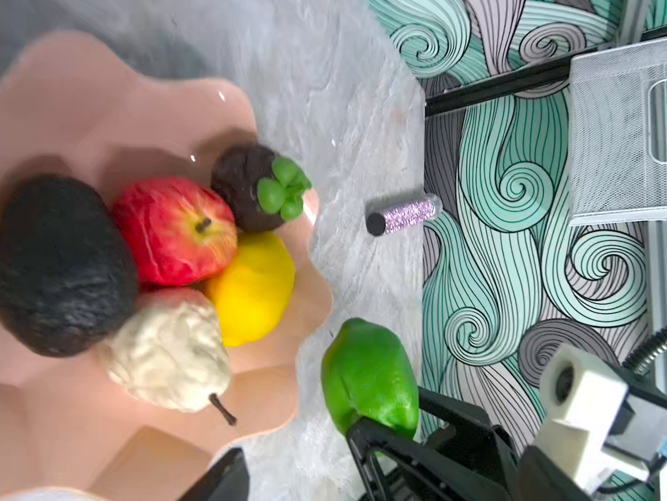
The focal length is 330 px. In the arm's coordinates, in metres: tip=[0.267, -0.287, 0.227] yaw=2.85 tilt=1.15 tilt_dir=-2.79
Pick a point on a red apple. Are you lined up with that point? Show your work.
Red apple: pixel (178, 233)
Going straight down, the gripper lands at: (77, 390)
Error right in the picture ≈ 0.021 m
Error up in the picture ≈ 0.083 m
Picture right, in the arm's axes = (cos(yaw), sin(yaw)) = (cos(2.85), sin(2.85)) = (-0.958, 0.287)
Picture up, in the arm's axes = (-sin(yaw), cos(yaw)) = (-0.287, -0.958)
Move = error right · picture right + error up · picture up = 0.021 · (-0.958, 0.287) + 0.083 · (-0.287, -0.958) = (-0.044, -0.073) m
Target = tip + move = (0.267, -0.287) + (-0.044, -0.073) = (0.223, -0.360) m
Length of the move = √((-0.044)² + (-0.073)²) = 0.085 m
Lined up (within 0.02 m)? 0.085 ≥ 0.02, so no
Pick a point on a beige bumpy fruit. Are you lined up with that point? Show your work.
Beige bumpy fruit: pixel (166, 350)
Going straight down, the gripper lands at: (77, 390)
Error right in the picture ≈ 0.019 m
Error up in the picture ≈ 0.020 m
Picture right, in the arm's axes = (cos(yaw), sin(yaw)) = (cos(2.85), sin(2.85)) = (-0.958, 0.287)
Picture up, in the arm's axes = (-sin(yaw), cos(yaw)) = (-0.287, -0.958)
Move = error right · picture right + error up · picture up = 0.019 · (-0.958, 0.287) + 0.020 · (-0.287, -0.958) = (-0.024, -0.014) m
Target = tip + move = (0.267, -0.287) + (-0.024, -0.014) = (0.243, -0.301) m
Length of the move = √((-0.024)² + (-0.014)²) = 0.028 m
Lined up (within 0.02 m)? 0.028 ≥ 0.02, so no
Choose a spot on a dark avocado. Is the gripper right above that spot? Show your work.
Dark avocado: pixel (59, 269)
Going straight down, the gripper lands at: (77, 390)
Error right in the picture ≈ -0.028 m
Error up in the picture ≈ 0.057 m
Picture right, in the arm's axes = (cos(yaw), sin(yaw)) = (cos(2.85), sin(2.85)) = (-0.958, 0.287)
Picture up, in the arm's axes = (-sin(yaw), cos(yaw)) = (-0.287, -0.958)
Move = error right · picture right + error up · picture up = -0.028 · (-0.958, 0.287) + 0.057 · (-0.287, -0.958) = (0.010, -0.063) m
Target = tip + move = (0.267, -0.287) + (0.010, -0.063) = (0.277, -0.350) m
Length of the move = √(0.010² + (-0.063)²) = 0.064 m
Lined up (within 0.02 m)? 0.064 ≥ 0.02, so no
